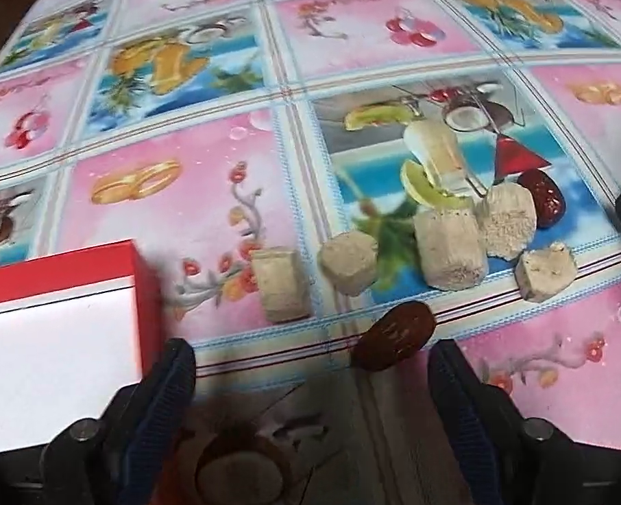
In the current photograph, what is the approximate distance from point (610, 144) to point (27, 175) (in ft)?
1.157

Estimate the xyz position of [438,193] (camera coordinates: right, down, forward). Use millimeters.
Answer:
(57, -26, 183)

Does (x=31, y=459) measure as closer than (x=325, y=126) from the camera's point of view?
Yes

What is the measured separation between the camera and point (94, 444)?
0.228 feet

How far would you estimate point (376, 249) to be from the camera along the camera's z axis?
0.155 metres

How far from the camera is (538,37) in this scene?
9.88 inches

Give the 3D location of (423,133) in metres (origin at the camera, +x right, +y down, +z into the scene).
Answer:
(0.057, -0.060, 0.204)

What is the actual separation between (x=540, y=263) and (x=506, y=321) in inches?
1.00

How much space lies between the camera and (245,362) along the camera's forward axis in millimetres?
150

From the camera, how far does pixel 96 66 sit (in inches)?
11.22

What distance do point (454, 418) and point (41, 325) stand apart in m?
0.166

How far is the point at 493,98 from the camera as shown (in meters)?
0.214

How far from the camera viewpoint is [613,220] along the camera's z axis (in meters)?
0.164

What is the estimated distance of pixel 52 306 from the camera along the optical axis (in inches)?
6.37

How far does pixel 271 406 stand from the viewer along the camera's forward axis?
14.1cm

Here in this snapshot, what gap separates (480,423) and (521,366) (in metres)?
0.072

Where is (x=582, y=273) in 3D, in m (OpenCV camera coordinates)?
(0.115, 0.010, 0.153)

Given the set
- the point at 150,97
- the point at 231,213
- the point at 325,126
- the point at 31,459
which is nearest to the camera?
the point at 31,459

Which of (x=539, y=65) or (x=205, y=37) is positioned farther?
(x=205, y=37)

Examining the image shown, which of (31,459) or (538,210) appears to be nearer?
(31,459)

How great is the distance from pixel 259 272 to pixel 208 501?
0.082 m

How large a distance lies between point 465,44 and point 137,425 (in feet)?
0.919

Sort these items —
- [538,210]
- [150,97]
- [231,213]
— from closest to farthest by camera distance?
[538,210] < [231,213] < [150,97]
